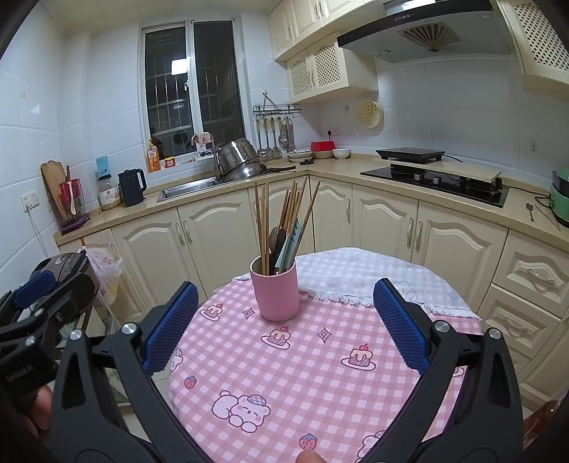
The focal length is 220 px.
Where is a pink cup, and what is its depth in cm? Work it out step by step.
Location: (277, 296)
Opposite edges: (254, 291), (297, 285)
Size in pixels = √((297 - 254)² + (291 - 285)²) = 43 px
True size ≈ 7.7 cm
Depth = focal length × true size / size in pixels = 220 × 7.7 / 43 = 39.4 cm
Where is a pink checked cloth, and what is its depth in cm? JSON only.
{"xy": [251, 399], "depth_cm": 23.2}
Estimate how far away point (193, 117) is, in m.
1.558
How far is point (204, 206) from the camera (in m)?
1.181
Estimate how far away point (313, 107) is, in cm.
193.6
